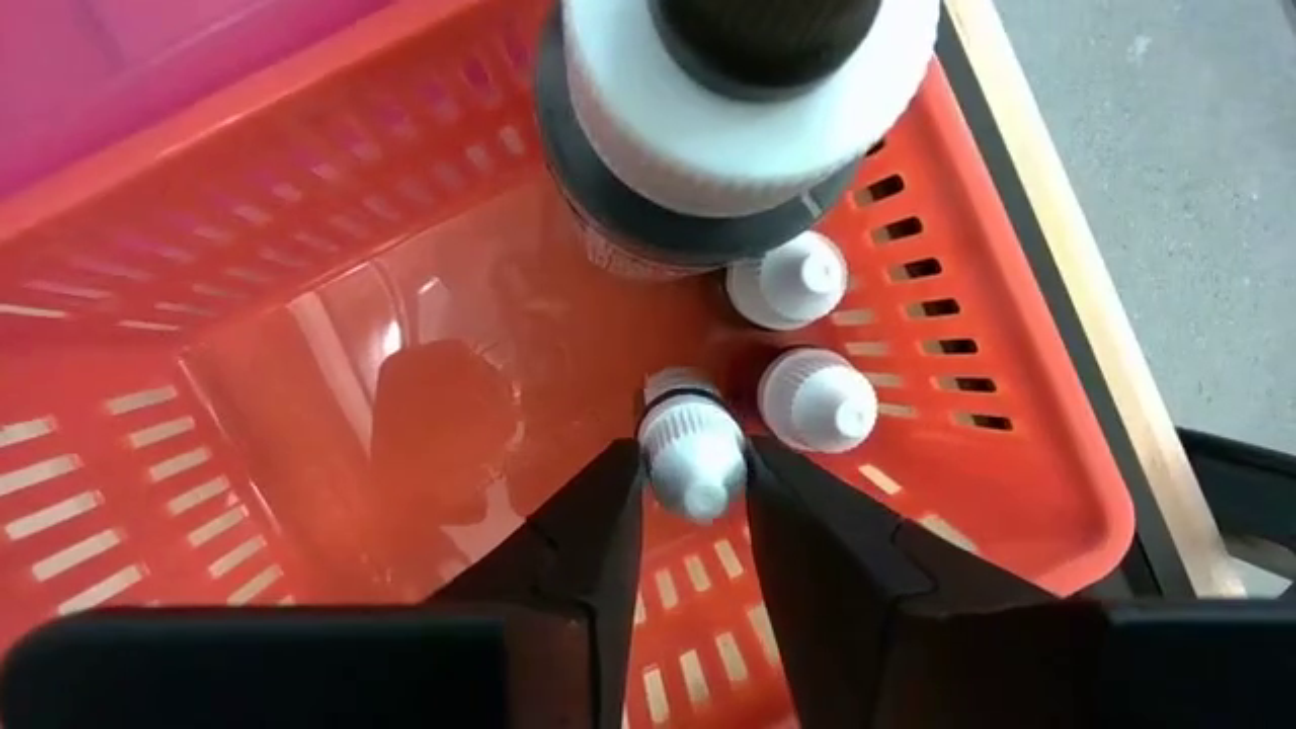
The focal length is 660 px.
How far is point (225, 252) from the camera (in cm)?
11.0
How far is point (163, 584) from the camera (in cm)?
11.2
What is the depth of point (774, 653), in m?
0.110
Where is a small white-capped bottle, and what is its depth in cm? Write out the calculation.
Pixel: (817, 397)
Edges: (776, 361), (859, 445)
Span in pixels = sqrt((859 - 776)^2 + (445 - 361)^2) = 118 px
True span ≈ 1.9 cm
Distance from the camera = focal length * true span / span in pixels = 660 * 1.9 / 118 = 10.6 cm
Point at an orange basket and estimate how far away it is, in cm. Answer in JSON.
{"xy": [331, 355], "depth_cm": 13.9}
